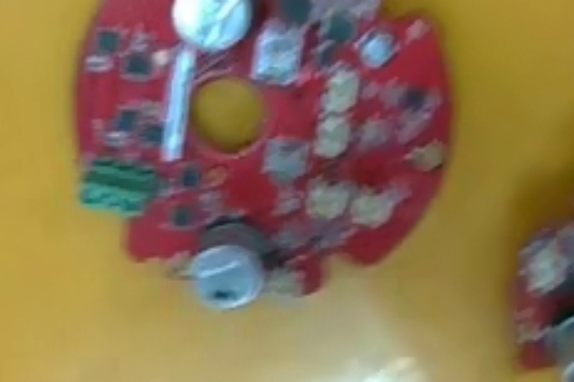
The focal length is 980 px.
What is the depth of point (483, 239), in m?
0.262
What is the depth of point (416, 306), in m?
0.268
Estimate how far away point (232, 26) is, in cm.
21.0
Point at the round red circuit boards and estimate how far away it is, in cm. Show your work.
Position in the image: (346, 127)
Endpoints: (76, 127), (450, 92)
Size in the image = √((450 − 76)² + (127 − 92)²) = 376 px
True size ≈ 9.0 cm
Distance = focal length × true size ÷ size in the image = 980 × 9.0 ÷ 376 = 23.5 cm
